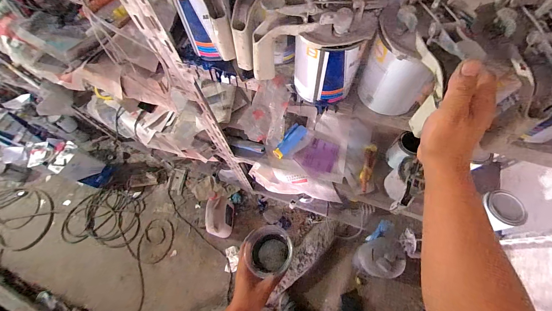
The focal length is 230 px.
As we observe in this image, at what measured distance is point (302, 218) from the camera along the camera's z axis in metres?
1.476

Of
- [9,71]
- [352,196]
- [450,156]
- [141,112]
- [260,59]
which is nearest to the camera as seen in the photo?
[450,156]

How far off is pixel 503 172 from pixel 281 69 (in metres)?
1.069

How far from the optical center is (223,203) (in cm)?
127.8

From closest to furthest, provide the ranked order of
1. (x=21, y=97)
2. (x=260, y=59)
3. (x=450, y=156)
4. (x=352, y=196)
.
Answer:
(x=450, y=156), (x=260, y=59), (x=352, y=196), (x=21, y=97)

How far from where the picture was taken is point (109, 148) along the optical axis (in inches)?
69.36

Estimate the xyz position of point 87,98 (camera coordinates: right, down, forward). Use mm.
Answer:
(-984, -299, 1225)

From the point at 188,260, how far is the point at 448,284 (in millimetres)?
1429

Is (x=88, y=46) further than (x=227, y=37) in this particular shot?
Yes

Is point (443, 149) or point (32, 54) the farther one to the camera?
point (32, 54)

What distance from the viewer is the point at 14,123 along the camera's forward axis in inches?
64.95

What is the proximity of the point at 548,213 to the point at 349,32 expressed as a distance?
3.218ft

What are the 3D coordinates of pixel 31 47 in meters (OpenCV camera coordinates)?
(-0.670, -0.297, 0.643)

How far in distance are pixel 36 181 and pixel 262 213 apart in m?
1.559

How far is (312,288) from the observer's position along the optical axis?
4.324ft

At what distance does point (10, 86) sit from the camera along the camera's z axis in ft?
4.946

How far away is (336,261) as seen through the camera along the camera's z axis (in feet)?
4.367

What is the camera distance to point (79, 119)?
5.579 feet

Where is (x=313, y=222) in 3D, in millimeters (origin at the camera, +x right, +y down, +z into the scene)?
(230, 407, 1427)

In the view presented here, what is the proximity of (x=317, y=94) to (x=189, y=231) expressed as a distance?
4.372 ft

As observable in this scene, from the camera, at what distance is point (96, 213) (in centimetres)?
153.7

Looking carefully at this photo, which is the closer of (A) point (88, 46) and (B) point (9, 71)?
(A) point (88, 46)

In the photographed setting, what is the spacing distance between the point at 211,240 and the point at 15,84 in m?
1.550
